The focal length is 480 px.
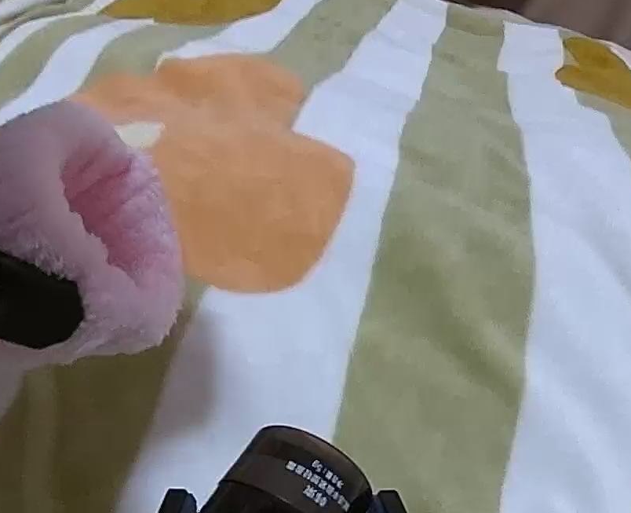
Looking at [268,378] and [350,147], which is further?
[350,147]

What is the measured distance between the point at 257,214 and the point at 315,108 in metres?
0.116

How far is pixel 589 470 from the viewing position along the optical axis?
0.509 feet

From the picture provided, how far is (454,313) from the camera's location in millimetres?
192

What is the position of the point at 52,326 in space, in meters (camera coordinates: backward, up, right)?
(-0.089, -0.012, -0.054)

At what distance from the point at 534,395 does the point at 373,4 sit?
0.520 metres

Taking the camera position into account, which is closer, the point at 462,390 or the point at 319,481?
the point at 319,481

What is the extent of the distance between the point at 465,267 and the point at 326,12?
41.1cm

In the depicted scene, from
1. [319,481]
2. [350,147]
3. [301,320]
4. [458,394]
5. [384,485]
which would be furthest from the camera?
[350,147]

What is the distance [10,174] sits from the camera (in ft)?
0.281

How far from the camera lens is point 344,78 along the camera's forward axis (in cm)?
36.6

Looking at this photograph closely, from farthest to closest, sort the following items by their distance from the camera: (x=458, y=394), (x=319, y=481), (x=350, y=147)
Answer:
1. (x=350, y=147)
2. (x=458, y=394)
3. (x=319, y=481)

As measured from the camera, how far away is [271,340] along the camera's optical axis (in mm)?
190

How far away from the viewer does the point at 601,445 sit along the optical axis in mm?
160

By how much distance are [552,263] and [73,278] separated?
19.2 centimetres

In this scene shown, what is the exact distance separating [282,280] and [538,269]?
0.114m

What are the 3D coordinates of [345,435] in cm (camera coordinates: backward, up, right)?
(-16.5, -6.4, 1.1)

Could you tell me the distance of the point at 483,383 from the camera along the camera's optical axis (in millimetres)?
176

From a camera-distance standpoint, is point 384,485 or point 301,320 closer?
point 384,485

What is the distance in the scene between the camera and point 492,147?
0.838 feet

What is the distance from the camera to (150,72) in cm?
35.5

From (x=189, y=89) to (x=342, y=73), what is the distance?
12.2cm

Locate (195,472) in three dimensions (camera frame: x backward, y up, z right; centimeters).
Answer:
(-15.2, -7.4, -4.2)
